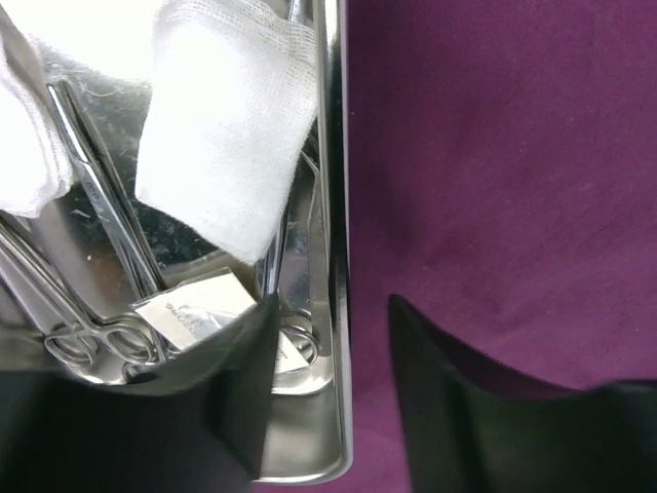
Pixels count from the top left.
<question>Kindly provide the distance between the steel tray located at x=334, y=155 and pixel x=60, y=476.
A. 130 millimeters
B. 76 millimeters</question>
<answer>B</answer>
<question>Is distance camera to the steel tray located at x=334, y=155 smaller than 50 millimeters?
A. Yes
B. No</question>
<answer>B</answer>
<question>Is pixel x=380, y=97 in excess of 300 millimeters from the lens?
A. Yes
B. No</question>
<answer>B</answer>
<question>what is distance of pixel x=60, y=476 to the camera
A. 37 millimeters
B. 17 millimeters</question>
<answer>A</answer>
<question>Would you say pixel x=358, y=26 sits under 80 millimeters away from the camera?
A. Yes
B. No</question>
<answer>B</answer>
